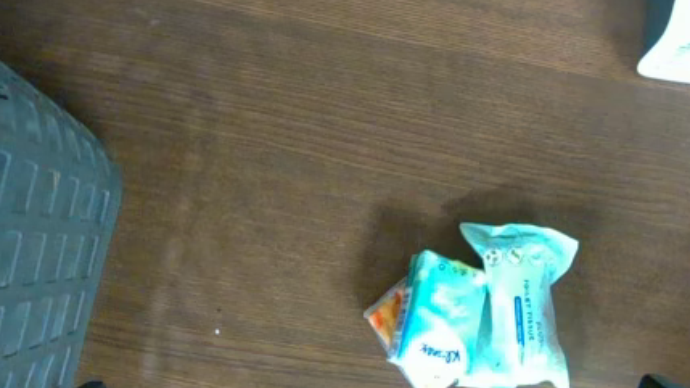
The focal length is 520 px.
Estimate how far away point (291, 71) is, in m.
0.40
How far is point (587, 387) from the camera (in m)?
0.39
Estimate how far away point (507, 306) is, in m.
0.35
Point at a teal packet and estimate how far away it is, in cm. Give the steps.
Position in the image: (528, 253)
Opposite edges: (517, 385), (518, 224)
Size in pixels = √((518 - 517)² + (385 - 224)²) = 161 px
True size ≈ 10.8 cm
Distance = focal length · true size / size in pixels = 520 · 10.8 / 161 = 34.9 cm
